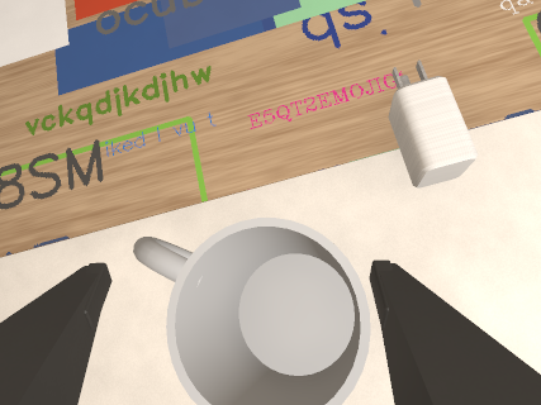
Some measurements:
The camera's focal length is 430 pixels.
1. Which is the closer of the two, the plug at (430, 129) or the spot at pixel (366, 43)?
The plug at (430, 129)
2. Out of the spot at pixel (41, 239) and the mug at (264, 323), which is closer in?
The mug at (264, 323)
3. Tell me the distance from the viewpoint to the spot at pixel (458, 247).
222 millimetres
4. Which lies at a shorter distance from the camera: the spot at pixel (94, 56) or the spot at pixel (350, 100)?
The spot at pixel (350, 100)
